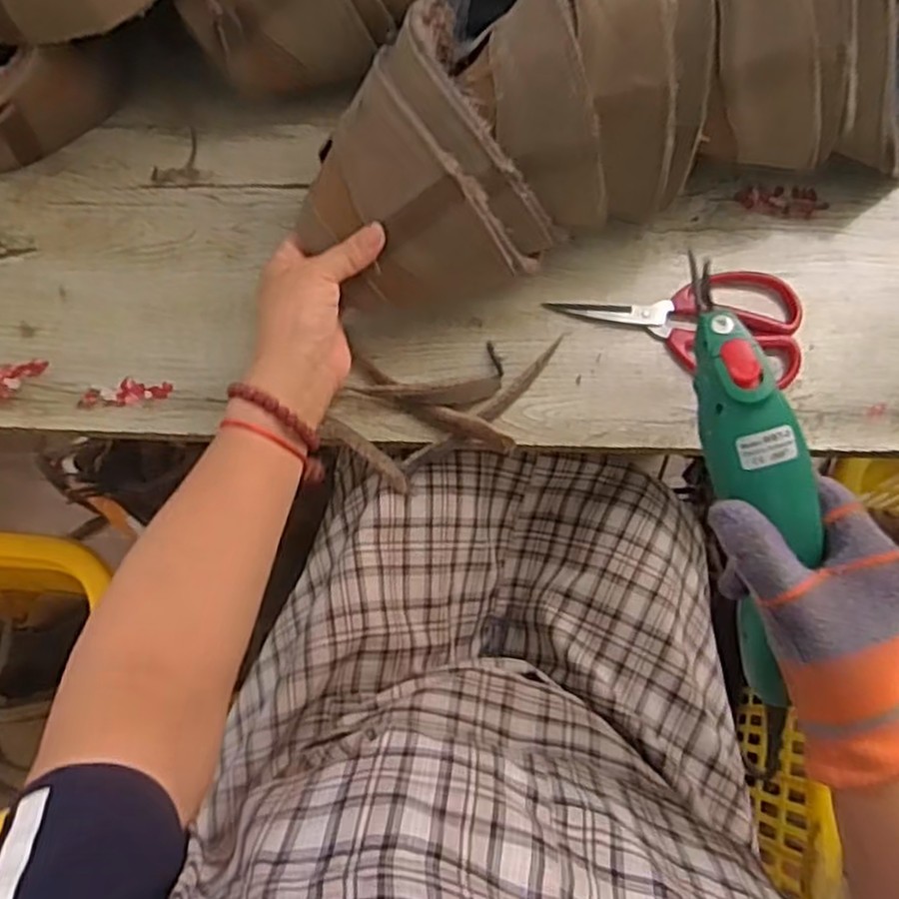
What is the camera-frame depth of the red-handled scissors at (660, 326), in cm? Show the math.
Edge pixels: (542, 306), (800, 346)
True size across the line of sight ≈ 19.8 cm
Size in the image = sqrt((800 - 542)^2 + (346 - 306)^2) = 261 px
Focal length ≈ 750 px
Depth = focal length * true size / size in the image = 750 * 19.8 / 261 = 56.9 cm
